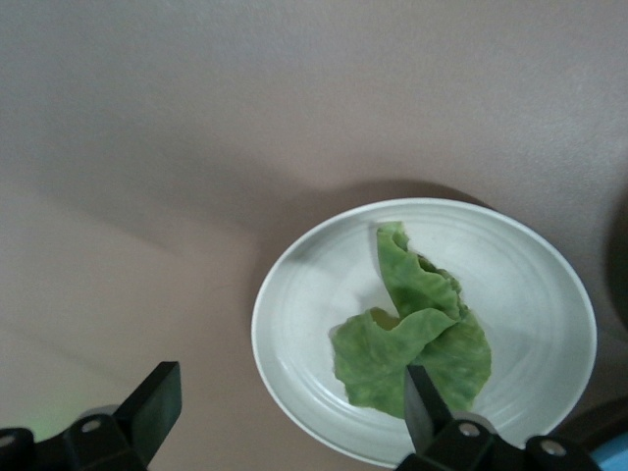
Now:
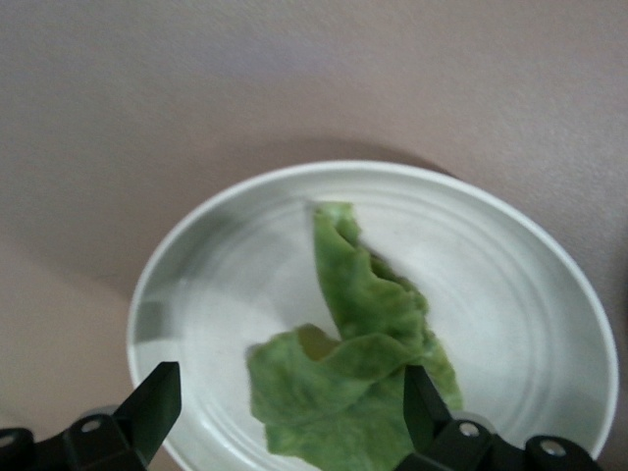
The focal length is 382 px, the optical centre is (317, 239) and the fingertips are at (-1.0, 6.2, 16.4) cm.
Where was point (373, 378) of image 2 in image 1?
[427, 339]
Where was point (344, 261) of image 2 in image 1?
[400, 261]
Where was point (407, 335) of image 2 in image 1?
[448, 308]
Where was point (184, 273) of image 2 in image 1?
[285, 281]
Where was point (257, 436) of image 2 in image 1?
[340, 393]
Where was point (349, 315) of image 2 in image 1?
[405, 298]
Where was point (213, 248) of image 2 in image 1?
[304, 261]
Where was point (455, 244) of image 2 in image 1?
[476, 242]
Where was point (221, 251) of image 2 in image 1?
[309, 262]
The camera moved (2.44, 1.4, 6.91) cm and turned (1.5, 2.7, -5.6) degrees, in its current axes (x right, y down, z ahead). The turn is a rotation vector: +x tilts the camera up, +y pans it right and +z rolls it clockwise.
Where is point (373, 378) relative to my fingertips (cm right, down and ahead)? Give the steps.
Match in image 1: (427, 339)
Lens distortion: small
Without the rotation = (427, 339) rotated by (-1.5, -2.7, 5.6) degrees = (398, 358)
Disparity in x = 398 − 373 = 25 px
Pixels from centre = 398 − 317 = 81 px
Depth = (focal length × move right − pixels from centre × move ahead) / disparity = (382 × 2.44 − 81 × 6.91) / 25 = (932.08 − 559.71) / 25 = 372.37 / 25 = 14.9 cm
Right of the camera = (x − centre x) × depth / focal length = (373 − 317) × 14.9 / 382 = 2.2 cm
Down from the camera = (y − centre y) × depth / focal length = (378 − 239) × 14.9 / 382 = 5.4 cm
Offset = (right, down, depth) − fingertips = (2.2, 5.4, 14.9) − (-1.0, 6.2, 16.4) = (3.2, -0.8, -1.5) cm
Between the fingers? maybe
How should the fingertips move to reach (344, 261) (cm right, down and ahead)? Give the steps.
Match in image 1: (400, 261)
Lens distortion: small
Without the rotation = (400, 261) rotated by (-1.5, -2.7, 5.6) degrees = (379, 278)
Disparity in x = 379 − 344 = 35 px
Pixels from centre = 379 − 317 = 62 px
Depth = (focal length × move right − pixels from centre × move ahead) / disparity = (382 × 2.44 − 62 × 6.91) / 35 = (932.08 − 428.42) / 35 = 503.66 / 35 = 14.4 cm
Right of the camera = (x − centre x) × depth / focal length = (344 − 317) × 14.4 / 382 = 1.0 cm
Down from the camera = (y − centre y) × depth / focal length = (261 − 239) × 14.4 / 382 = 0.8 cm
Offset = (right, down, depth) − fingertips = (1.0, 0.8, 14.4) − (-1.0, 6.2, 16.4) = (2.0, -5.4, -2.0) cm
Between the fingers? no
